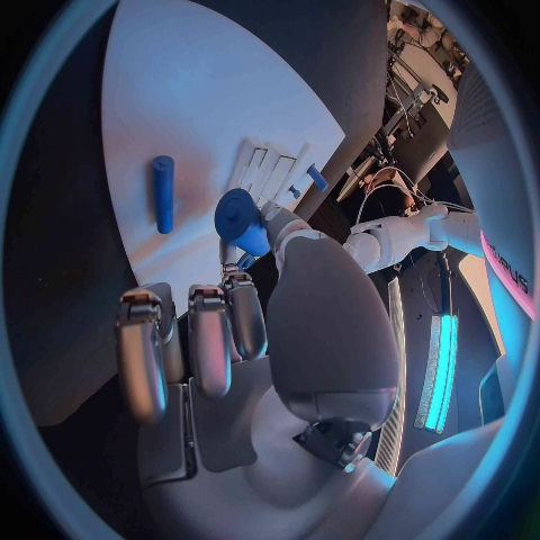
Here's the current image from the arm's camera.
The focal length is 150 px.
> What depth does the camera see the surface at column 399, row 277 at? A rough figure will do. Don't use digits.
two hundred sixty-four centimetres
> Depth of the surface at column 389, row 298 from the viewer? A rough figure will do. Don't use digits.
two hundred sixty-three centimetres
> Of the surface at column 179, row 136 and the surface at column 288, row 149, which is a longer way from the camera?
the surface at column 288, row 149
